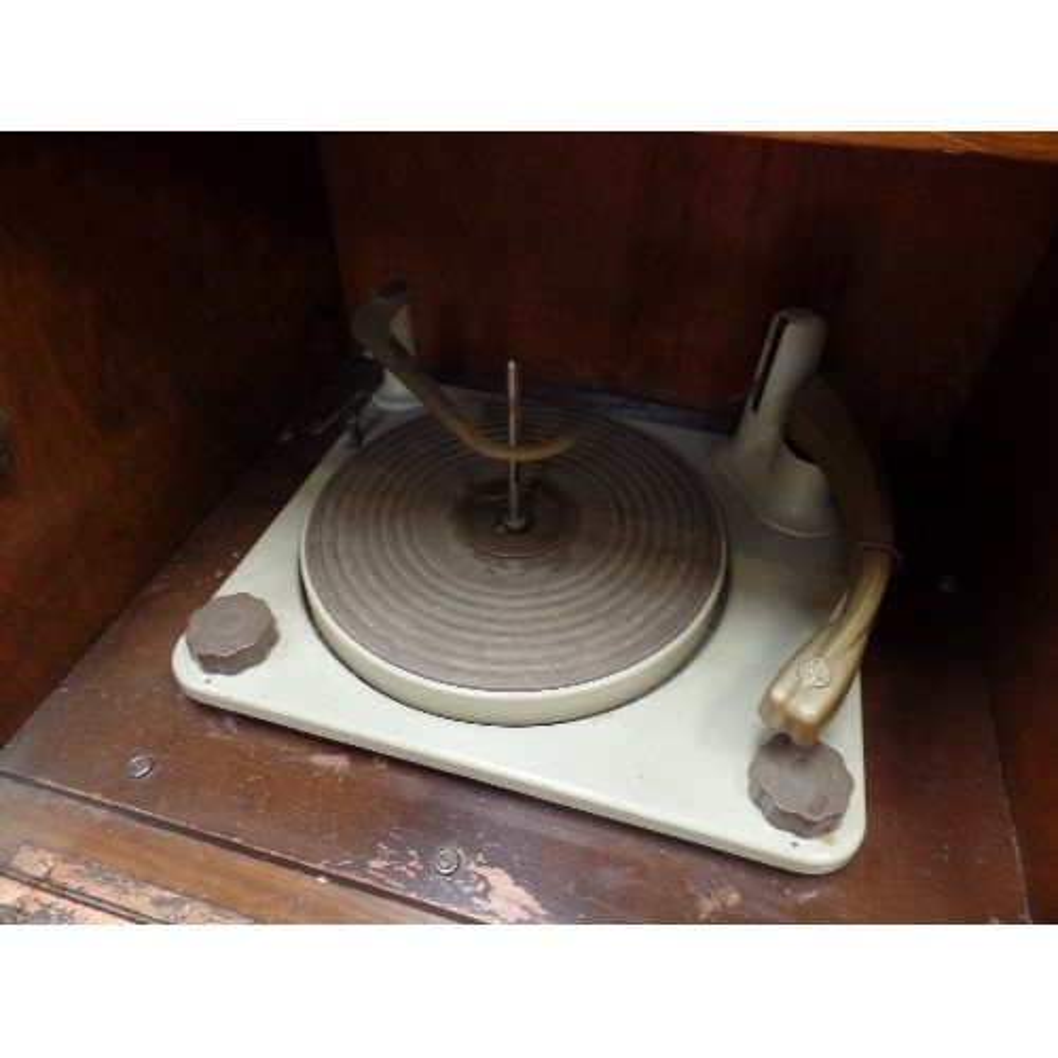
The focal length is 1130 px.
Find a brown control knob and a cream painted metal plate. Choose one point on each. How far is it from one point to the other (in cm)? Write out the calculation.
Brown control knob: pixel (800, 786), depth ≈ 50.7 cm
Cream painted metal plate: pixel (599, 750), depth ≈ 53.8 cm
Gap across the image ≈ 8.9 cm
Depth gap = 53.8 - 50.7 = 3.1 cm
Straight-line distance = √(gap across the image² + depth gap²) = √(8.9² + 3.1²) = 9.4 cm
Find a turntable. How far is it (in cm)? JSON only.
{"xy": [580, 602], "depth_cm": 57.9}
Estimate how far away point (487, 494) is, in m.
0.643
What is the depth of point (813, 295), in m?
0.678
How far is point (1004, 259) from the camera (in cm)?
63.2
